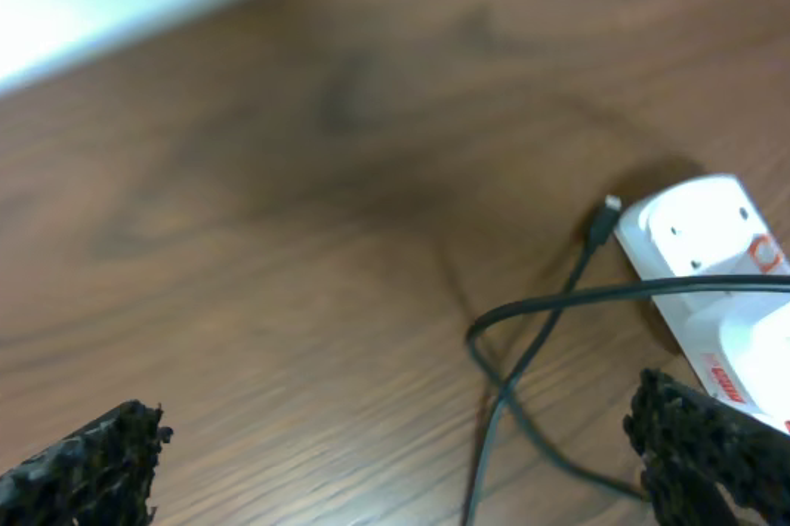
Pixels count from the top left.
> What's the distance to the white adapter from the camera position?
7.8 in
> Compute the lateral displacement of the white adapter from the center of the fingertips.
6.5 in to the right
